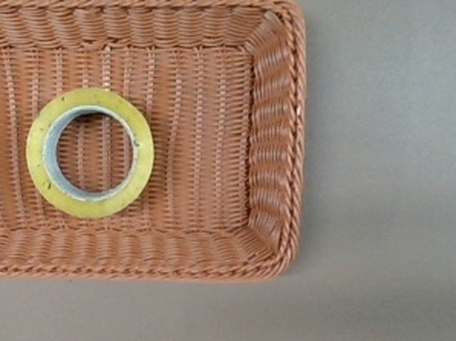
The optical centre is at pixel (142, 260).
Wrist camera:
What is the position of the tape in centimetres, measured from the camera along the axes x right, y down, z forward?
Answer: (-5.3, -13.7, 51.3)
